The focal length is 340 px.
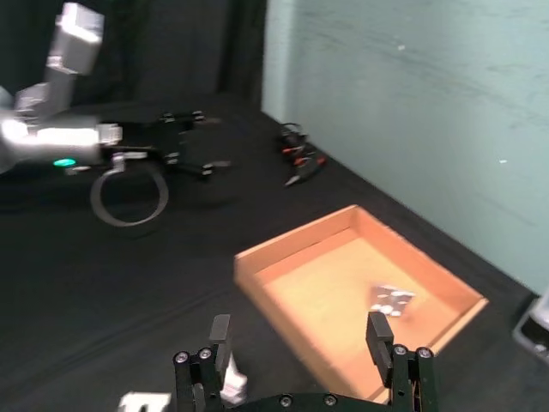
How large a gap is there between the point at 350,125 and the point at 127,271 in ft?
2.526

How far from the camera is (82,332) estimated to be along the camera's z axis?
1.069 ft

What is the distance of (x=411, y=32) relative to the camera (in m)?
0.754

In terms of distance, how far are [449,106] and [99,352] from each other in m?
0.773

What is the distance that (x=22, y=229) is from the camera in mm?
419

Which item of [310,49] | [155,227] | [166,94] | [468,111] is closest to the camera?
[155,227]

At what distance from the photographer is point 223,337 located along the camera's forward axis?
0.144 meters

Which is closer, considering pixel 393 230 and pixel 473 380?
pixel 473 380

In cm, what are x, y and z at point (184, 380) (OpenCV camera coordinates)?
(-3.4, 6.5, 12.6)

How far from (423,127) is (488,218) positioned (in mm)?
250

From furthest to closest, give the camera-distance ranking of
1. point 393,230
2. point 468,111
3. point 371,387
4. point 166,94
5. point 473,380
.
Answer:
point 166,94
point 468,111
point 393,230
point 473,380
point 371,387

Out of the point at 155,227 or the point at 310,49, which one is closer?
the point at 155,227

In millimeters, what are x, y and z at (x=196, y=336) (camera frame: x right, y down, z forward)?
(-78, 130, 338)

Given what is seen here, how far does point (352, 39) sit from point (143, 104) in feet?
1.839

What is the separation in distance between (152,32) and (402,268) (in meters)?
0.775

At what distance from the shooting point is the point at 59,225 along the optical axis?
0.433m

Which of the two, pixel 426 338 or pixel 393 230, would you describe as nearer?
pixel 426 338

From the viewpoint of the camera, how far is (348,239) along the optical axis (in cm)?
48.3

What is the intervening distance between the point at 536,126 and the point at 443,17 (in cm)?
28.9

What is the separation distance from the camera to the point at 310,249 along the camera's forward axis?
18.02 inches

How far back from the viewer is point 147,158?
40.7 cm

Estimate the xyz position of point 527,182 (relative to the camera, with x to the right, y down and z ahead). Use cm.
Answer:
(49.2, -4.7, 64.9)

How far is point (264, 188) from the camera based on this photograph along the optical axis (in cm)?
56.2
